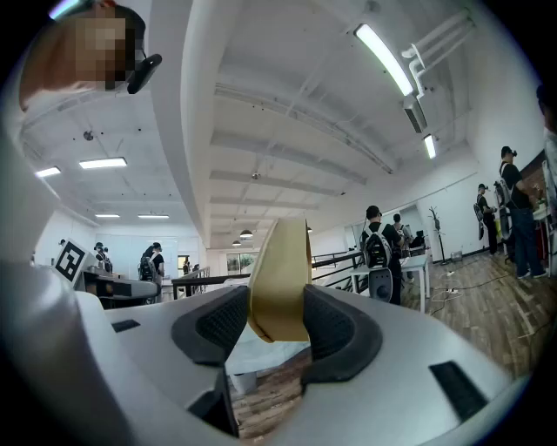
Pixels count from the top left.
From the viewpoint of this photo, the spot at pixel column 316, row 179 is four hundred sixty-eight centimetres away.
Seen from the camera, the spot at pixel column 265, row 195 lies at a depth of five hundred forty-seven centimetres.
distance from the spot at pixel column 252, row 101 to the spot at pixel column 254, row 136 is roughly ninety-six centimetres
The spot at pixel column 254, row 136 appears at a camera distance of two hundred fifty-eight centimetres.
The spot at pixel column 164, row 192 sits three hundred ninety-two centimetres from the camera.
